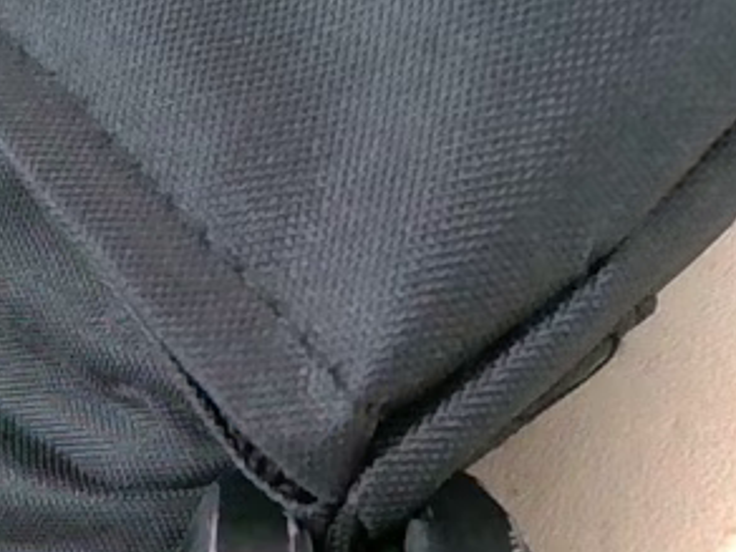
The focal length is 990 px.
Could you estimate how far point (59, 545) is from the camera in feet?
0.32

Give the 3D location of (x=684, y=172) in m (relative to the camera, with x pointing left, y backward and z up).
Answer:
(-0.026, -0.086, 0.008)

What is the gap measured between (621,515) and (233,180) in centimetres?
5.8

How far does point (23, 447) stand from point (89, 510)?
0.038ft

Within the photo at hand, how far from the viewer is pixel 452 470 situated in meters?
0.08

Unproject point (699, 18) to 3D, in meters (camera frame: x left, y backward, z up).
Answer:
(-0.026, -0.084, 0.020)

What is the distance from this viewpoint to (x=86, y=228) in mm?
88

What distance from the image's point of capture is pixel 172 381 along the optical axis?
9.1cm

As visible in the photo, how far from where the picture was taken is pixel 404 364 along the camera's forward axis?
0.07 metres

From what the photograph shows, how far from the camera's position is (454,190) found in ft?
0.26

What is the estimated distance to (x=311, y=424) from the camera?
75 mm

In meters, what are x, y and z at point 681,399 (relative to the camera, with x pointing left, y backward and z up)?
(-0.034, -0.113, -0.014)

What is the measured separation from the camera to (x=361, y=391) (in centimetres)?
7.5

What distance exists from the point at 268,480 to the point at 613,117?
39mm

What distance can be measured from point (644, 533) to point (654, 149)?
0.05 metres

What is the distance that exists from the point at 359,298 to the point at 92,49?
0.126 ft

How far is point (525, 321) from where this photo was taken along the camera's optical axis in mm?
80

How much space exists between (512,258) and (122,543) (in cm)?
4.8
